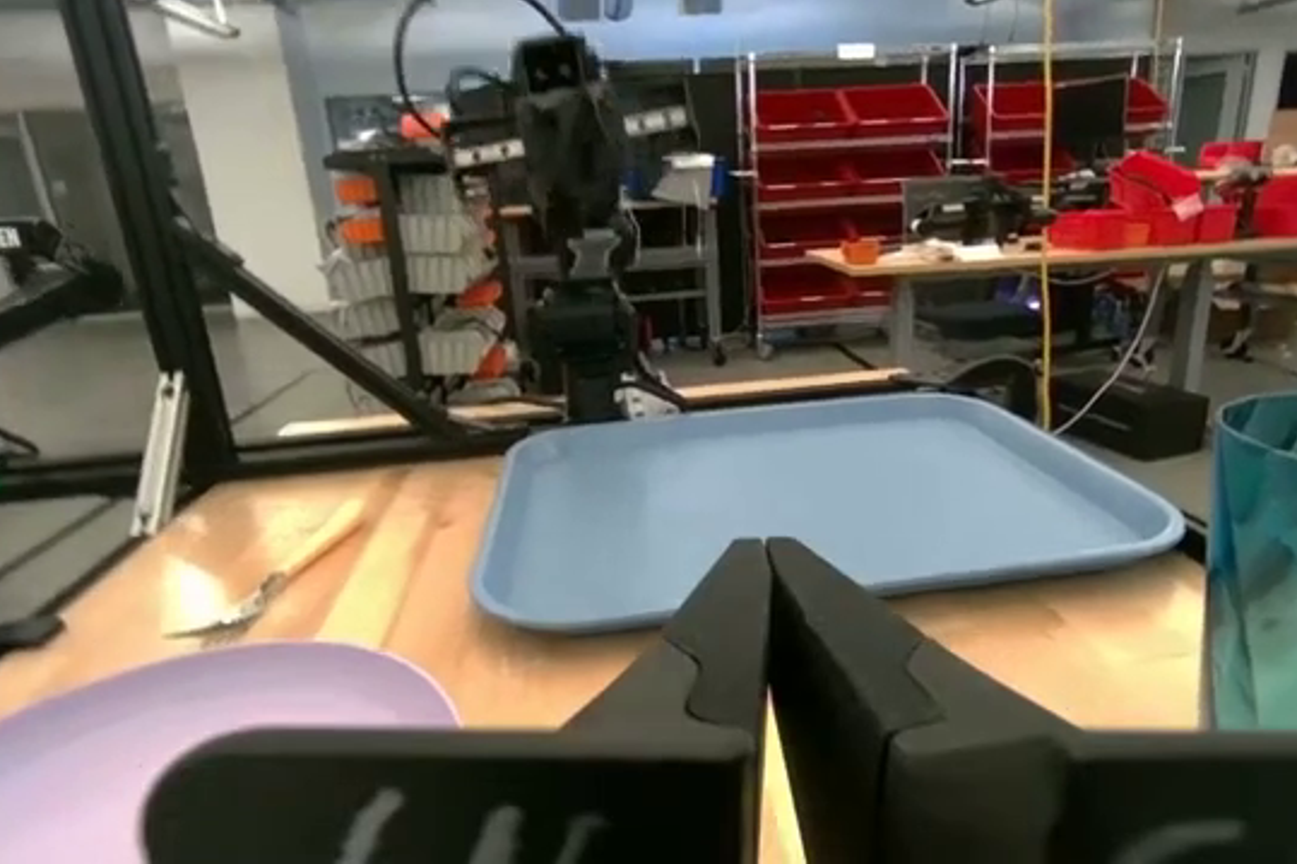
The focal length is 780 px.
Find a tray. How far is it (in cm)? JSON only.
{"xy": [934, 494], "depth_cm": 56.4}
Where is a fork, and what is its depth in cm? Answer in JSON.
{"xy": [234, 622], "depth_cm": 46.1}
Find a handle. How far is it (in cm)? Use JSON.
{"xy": [340, 525], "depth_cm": 57.9}
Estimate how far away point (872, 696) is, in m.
0.062
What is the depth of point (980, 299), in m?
3.318
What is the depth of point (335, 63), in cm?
467.1
